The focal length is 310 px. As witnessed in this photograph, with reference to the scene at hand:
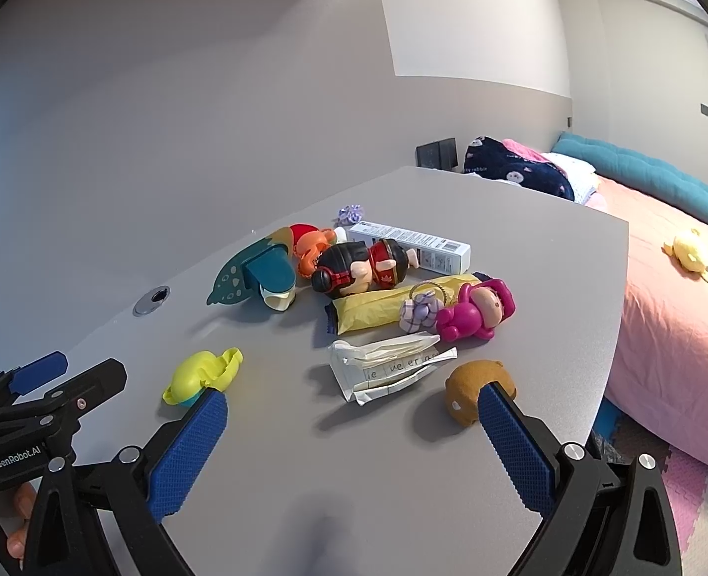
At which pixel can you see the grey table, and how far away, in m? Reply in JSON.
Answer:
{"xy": [301, 465], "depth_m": 0.166}

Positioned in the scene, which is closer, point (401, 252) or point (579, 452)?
point (579, 452)

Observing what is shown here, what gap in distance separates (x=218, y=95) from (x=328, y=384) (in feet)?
1.365

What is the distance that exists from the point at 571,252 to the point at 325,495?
1.185 ft

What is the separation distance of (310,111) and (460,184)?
299 mm

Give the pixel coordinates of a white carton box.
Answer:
[414,241]

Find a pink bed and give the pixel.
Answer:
(689,315)

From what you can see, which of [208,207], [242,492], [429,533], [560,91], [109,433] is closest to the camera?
[429,533]

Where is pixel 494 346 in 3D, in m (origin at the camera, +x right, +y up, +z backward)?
(0.110, -0.044, -0.218)

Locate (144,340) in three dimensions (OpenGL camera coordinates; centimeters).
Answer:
(-24.3, -5.8, -29.1)

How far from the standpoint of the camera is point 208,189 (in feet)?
1.308

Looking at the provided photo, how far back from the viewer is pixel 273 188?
1.556 feet

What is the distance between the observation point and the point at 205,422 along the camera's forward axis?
8.7 centimetres

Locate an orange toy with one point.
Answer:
(312, 250)

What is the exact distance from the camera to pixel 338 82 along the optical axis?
0.470 m

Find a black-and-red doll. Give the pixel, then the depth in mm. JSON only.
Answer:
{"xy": [362, 265], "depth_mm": 260}

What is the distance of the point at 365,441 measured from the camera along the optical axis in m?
0.175

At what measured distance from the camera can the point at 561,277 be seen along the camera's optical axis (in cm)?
26.9

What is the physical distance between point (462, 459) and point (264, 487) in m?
0.123

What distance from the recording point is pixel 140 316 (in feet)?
1.096

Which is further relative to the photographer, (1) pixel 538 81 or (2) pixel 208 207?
(1) pixel 538 81

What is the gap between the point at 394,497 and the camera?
14.2 cm

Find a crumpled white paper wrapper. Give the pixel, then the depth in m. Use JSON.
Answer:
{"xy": [388, 367], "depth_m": 0.201}
